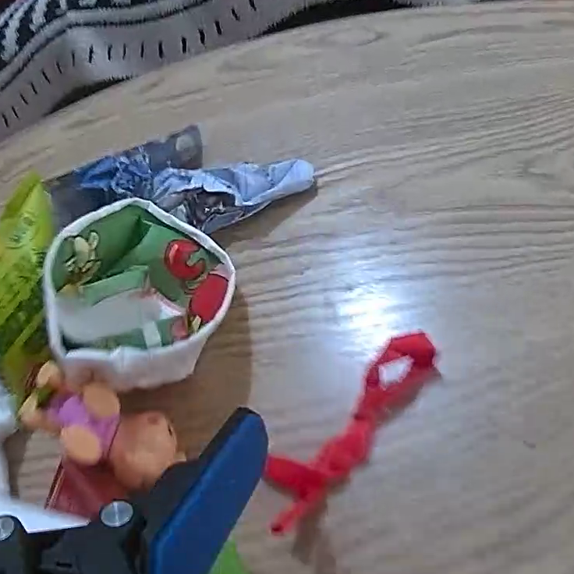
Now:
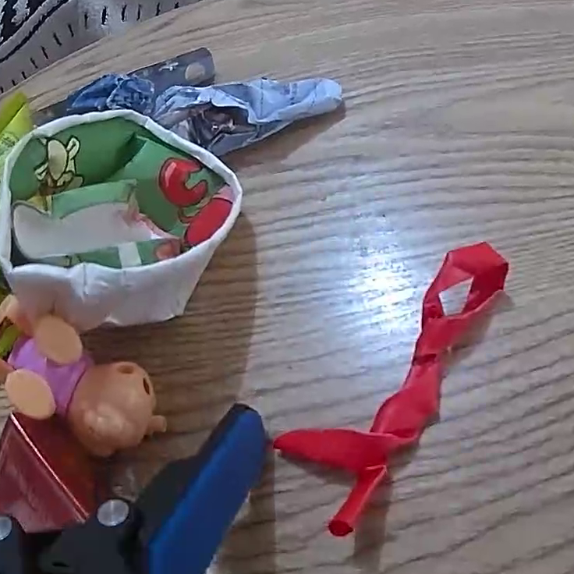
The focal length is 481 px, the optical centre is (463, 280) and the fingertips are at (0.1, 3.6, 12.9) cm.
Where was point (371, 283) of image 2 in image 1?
[341, 347]
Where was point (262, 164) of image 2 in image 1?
[248, 240]
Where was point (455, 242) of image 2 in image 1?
[407, 311]
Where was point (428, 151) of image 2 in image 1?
[387, 229]
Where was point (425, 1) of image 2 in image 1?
[387, 69]
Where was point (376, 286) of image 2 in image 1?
[344, 349]
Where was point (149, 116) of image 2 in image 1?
[150, 200]
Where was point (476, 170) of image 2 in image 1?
[426, 246]
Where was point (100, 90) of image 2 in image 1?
[104, 172]
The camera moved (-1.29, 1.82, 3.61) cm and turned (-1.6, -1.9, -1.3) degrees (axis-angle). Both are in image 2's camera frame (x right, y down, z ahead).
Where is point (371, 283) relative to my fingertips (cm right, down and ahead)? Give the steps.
In image 1: (341, 347)
Lens distortion: small
With the camera's turn undone = (341, 347) rotated by (1.6, 1.9, 1.3) degrees = (357, 330)
Disparity in y = 330 − 283 = 47 px
Pixels from centre = 330 − 280 = 50 px
Depth = (focal length × move down − pixels from centre × move ahead) ÷ disparity = (481 × 1.82 − 50 × 3.61) ÷ 47 = (875.42 − 180.5) ÷ 47 = 694.92 ÷ 47 = 14.8 cm
Right of the camera = (x − centre x) × depth ÷ focal length = (371 − 463) × 14.8 ÷ 481 = -2.8 cm
Down from the camera = (y − centre y) × depth ÷ focal length = (283 − 280) × 14.8 ÷ 481 = 0.1 cm
Offset = (right, down, depth) − fingertips = (-2.8, 0.1, 14.8) − (0.1, 3.6, 12.9) = (-2.9, -3.5, 1.9) cm
If I closed now, would that point be between the fingertips? no
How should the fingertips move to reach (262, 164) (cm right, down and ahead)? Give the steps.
In image 1: (248, 240)
Lens distortion: too large to triangulate
Depth ≈ 16.8 cm
Right of the camera ≈ -7.6 cm
Down from the camera ≈ -4.4 cm
Offset = (right, down, depth) − fingertips = (-7.6, -4.4, 16.8) − (0.1, 3.6, 12.9) = (-7.7, -8.0, 3.9) cm
If I closed now, would that point be between the fingertips? no
